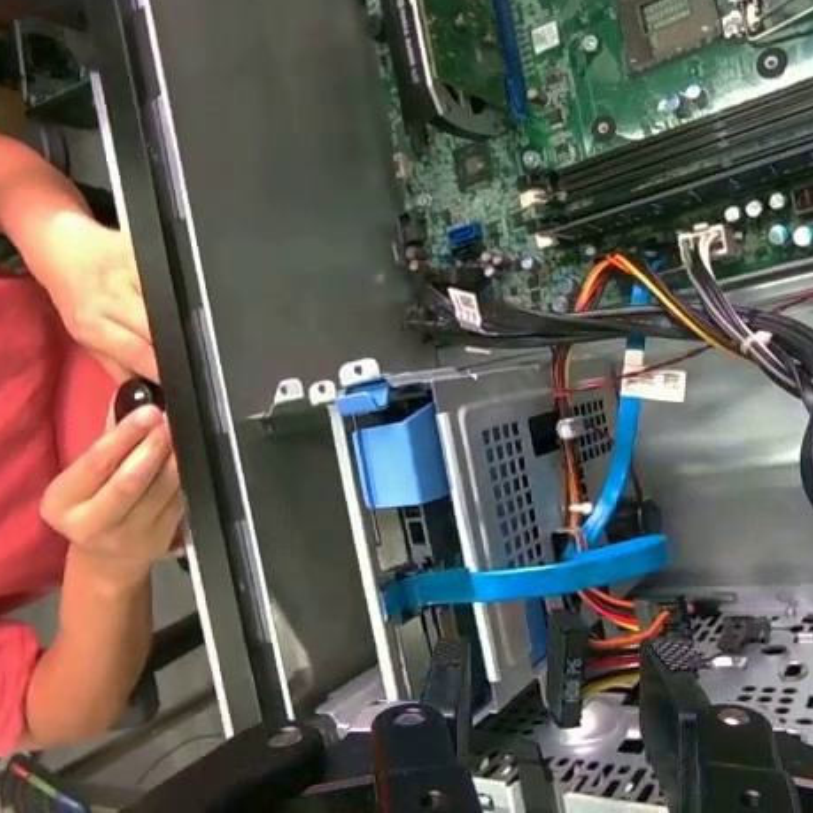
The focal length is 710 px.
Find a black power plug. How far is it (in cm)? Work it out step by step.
Pixel: (565, 659)
Edge pixels: (560, 727), (569, 612)
Span in pixels = √((569 - 560)² + (727 - 612)²) = 115 px
True span ≈ 2.7 cm
Depth = focal length × true span / span in pixels = 710 × 2.7 / 115 = 16.7 cm
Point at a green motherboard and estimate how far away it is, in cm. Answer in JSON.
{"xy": [659, 69], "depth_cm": 30.6}
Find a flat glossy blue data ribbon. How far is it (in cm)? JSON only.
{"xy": [535, 576], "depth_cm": 17.5}
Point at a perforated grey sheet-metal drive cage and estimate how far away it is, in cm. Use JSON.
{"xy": [502, 461], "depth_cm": 24.9}
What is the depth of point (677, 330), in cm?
26.4
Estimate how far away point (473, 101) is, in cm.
31.0
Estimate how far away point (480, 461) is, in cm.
23.8
